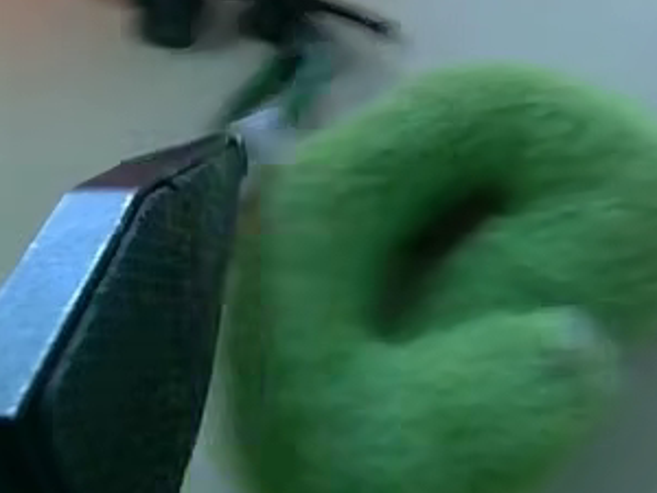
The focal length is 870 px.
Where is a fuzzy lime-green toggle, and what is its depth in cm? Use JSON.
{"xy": [471, 347], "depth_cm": 9.3}
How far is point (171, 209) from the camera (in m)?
0.077
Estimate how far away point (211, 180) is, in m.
0.087
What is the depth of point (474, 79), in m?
0.114
